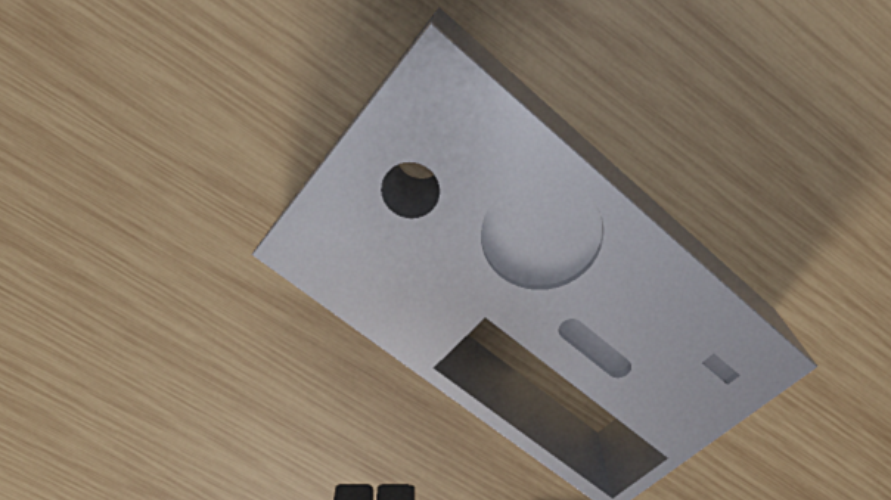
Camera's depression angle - 66 degrees
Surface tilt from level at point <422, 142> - 0 degrees
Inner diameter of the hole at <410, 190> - 2.0 cm
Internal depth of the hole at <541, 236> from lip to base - 0.4 cm
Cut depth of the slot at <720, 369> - 0.3 cm
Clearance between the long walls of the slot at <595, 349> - 0.9 cm
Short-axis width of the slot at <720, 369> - 0.6 cm
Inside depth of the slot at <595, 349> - 0.5 cm
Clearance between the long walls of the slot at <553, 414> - 3.0 cm
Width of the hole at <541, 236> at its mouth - 4.1 cm
